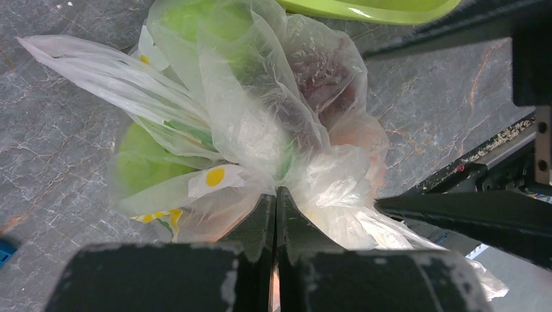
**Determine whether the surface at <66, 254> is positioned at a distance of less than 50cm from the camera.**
yes

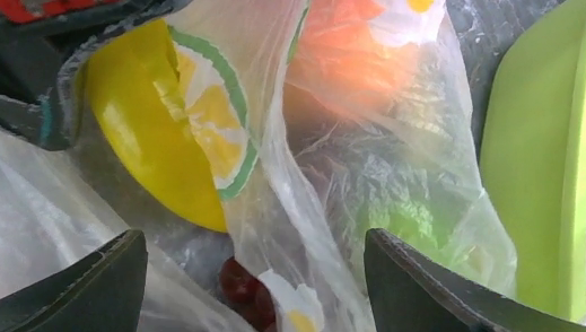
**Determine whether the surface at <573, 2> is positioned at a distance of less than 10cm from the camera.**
no

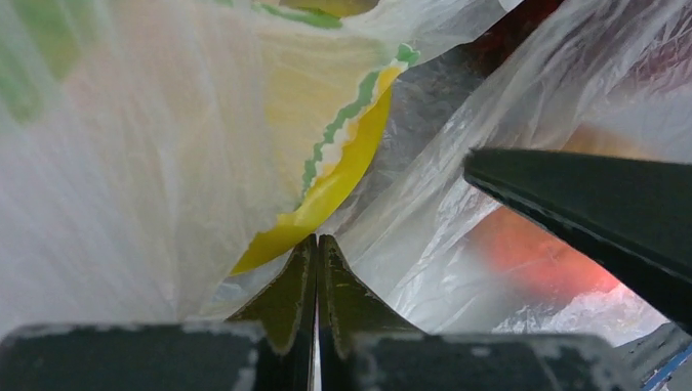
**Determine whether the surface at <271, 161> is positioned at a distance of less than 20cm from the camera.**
yes

